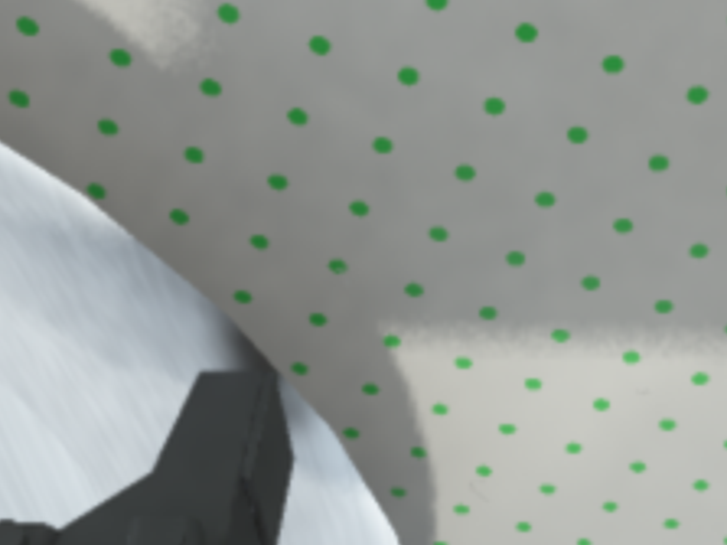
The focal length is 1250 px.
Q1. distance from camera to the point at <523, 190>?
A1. 14.4cm

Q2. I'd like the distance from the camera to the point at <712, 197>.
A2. 14.0cm

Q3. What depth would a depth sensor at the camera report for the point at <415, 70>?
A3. 13.5cm

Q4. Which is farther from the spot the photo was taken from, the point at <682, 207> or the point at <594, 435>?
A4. the point at <594, 435>

